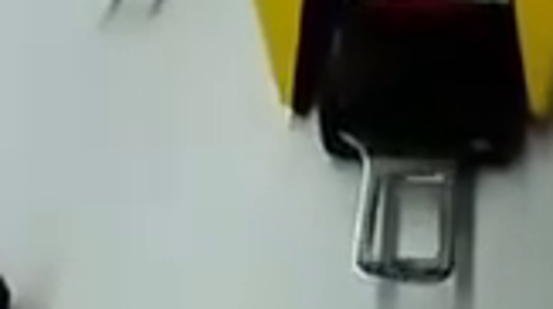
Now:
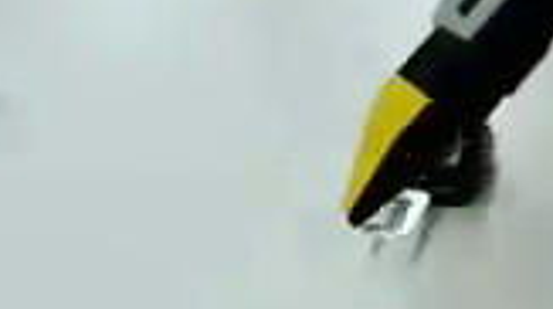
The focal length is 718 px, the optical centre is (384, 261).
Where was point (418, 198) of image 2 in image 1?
out of view
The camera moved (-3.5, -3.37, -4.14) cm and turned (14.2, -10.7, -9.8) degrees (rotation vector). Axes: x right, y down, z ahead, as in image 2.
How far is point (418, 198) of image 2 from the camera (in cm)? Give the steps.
Match in image 1: out of view, so can't triangulate
Estimated depth ≈ 31.7 cm
